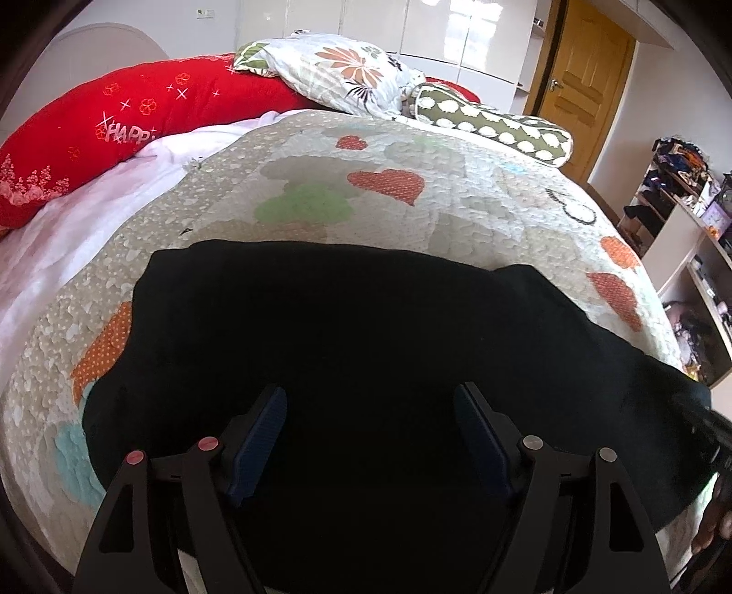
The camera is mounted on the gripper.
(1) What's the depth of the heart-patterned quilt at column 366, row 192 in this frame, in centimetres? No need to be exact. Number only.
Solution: 30
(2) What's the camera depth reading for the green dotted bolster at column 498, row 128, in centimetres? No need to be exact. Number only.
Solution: 52
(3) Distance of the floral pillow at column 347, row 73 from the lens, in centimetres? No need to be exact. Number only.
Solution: 48
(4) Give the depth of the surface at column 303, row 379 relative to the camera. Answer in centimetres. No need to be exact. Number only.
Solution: 13
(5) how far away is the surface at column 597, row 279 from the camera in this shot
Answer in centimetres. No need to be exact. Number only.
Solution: 26
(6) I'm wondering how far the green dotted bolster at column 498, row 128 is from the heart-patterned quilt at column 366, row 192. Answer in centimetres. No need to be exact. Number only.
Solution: 49
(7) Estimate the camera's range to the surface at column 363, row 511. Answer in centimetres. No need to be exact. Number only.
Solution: 10
